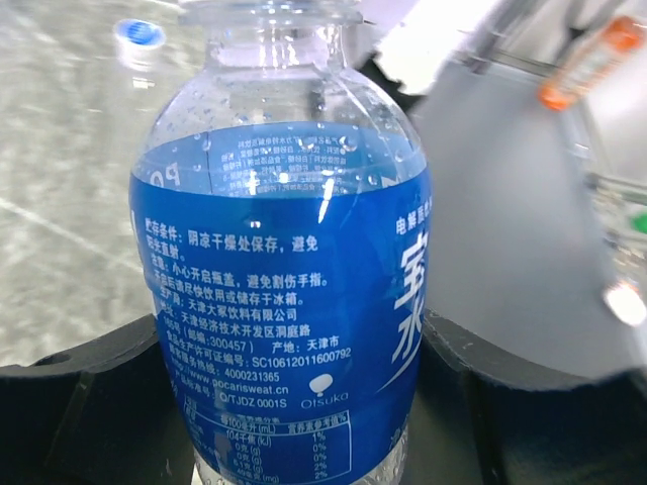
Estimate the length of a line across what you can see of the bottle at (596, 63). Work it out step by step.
True size ~ 6.3 cm
Edges: (583, 49), (606, 75)
Apparent size = sqrt((606 - 583)**2 + (75 - 49)**2) = 35 px
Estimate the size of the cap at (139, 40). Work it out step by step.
True size ~ 3.6 cm
Edges: (139, 20), (139, 70)
Apparent size = 70 - 20 = 50 px
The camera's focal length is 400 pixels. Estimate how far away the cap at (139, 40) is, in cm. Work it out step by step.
Distance from the camera = focal length * true size / apparent size = 400 * 3.6 / 50 = 28.8 cm
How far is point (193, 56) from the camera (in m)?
0.575
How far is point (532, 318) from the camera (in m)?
0.560
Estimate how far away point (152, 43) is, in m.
0.293
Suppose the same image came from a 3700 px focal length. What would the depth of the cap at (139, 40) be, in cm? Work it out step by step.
Distance from the camera = focal length * true size / apparent size = 3700 * 3.6 / 50 = 266.4 cm
